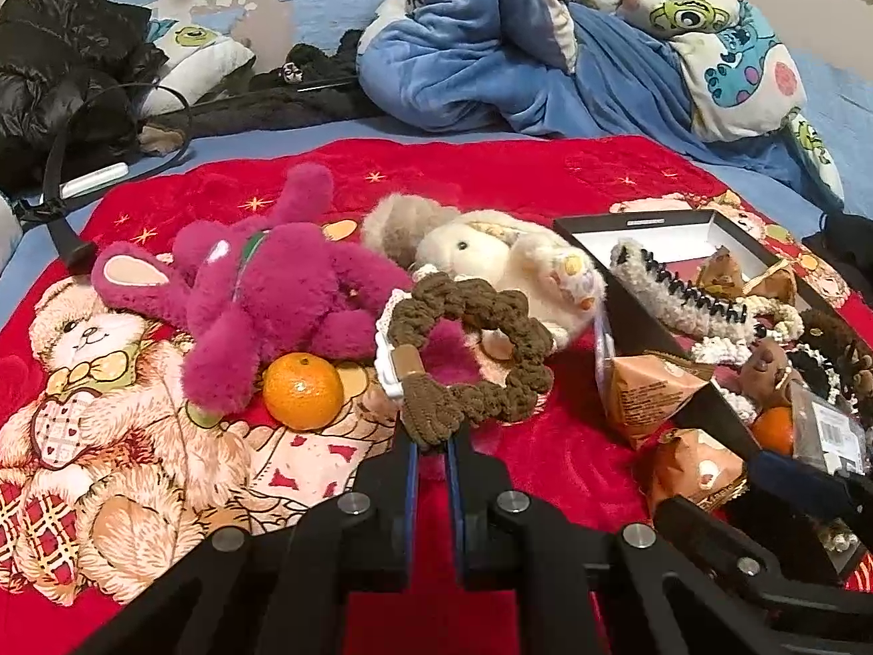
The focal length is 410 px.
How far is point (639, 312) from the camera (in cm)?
22.1
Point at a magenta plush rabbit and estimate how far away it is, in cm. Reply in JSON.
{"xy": [261, 288], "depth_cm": 19.0}
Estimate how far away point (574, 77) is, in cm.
68.9
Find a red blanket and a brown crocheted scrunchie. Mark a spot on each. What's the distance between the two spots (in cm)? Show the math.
Red blanket: pixel (432, 653), depth ≈ 10.8 cm
Brown crocheted scrunchie: pixel (432, 412), depth ≈ 10.6 cm
Offset in the image plane ≈ 9.4 cm
Depth offset = 10.8 - 10.6 = 0.2 cm
Straight-line distance = sqrt(offset in the image plane^2 + depth offset^2) = sqrt(9.4^2 + 0.2^2) = 9.4 cm
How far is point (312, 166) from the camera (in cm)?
23.3
